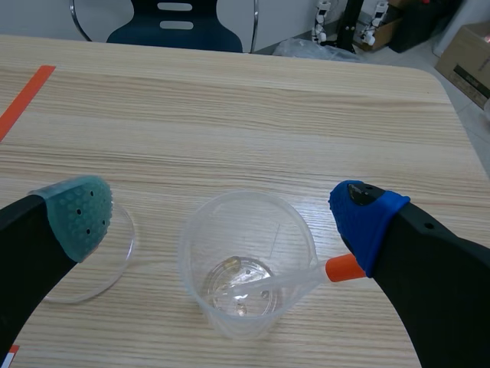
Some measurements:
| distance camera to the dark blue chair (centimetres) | 97 |
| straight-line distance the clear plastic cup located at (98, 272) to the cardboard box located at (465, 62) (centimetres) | 197 |
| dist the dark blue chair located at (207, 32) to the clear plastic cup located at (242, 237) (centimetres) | 89 |
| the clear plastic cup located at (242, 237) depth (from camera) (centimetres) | 27 |
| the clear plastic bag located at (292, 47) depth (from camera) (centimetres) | 154 |
